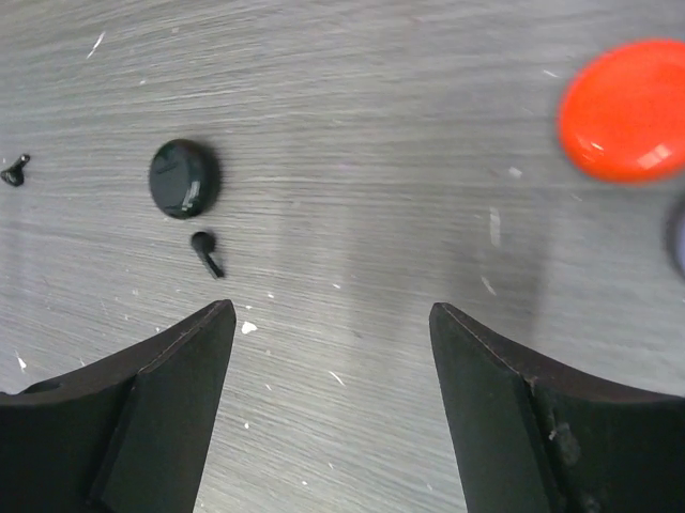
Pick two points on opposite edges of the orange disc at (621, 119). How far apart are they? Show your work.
Actual size ≈ 4.7 cm
Opposite edges: (621, 47), (621, 182)
Apparent size = 182 − 47 = 135 px
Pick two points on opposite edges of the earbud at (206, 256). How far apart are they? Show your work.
Actual size ≈ 2.6 cm
Opposite edges: (200, 232), (211, 273)
Apparent size = √((211 − 200)² + (273 − 232)²) = 42 px
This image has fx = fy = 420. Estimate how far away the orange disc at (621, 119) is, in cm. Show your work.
Distance = focal length × actual size ÷ apparent size = 420 × 4.7 ÷ 135 = 14.6 cm
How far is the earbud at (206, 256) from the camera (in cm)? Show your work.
Distance = focal length × actual size ÷ apparent size = 420 × 2.6 ÷ 42 = 26.0 cm
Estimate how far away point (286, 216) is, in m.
0.24
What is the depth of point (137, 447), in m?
0.08
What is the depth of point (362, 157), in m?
0.21
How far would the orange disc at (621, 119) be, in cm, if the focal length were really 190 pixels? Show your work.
Distance = focal length × actual size ÷ apparent size = 190 × 4.7 ÷ 135 = 6.6 cm
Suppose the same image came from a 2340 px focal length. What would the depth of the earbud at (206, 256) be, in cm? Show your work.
Distance = focal length × actual size ÷ apparent size = 2340 × 2.6 ÷ 42 = 144.9 cm
